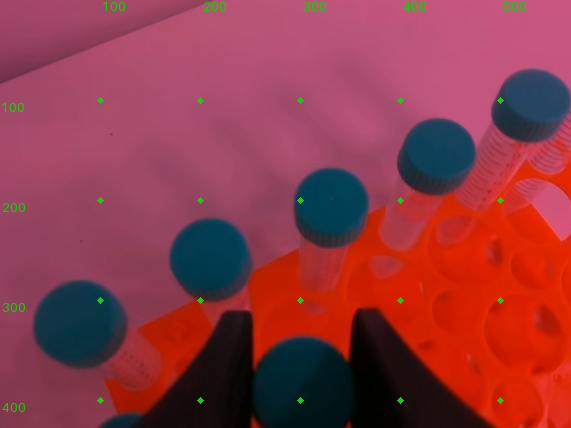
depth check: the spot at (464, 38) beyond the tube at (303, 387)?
Yes.

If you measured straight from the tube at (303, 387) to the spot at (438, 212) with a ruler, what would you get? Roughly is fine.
Around 6 in.

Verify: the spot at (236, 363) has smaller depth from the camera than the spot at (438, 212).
Yes.

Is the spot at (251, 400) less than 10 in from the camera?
Yes.

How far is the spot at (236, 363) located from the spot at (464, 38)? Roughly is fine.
Straight line: 13 in.

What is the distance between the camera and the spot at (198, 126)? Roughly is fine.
Maybe 13 in.

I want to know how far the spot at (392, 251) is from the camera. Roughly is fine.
Roughly 9 in.

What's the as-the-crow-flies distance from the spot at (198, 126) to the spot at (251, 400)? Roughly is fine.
About 9 in apart.

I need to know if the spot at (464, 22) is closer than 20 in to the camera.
Yes.

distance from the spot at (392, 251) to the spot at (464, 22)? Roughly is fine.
About 8 in, straight-line.

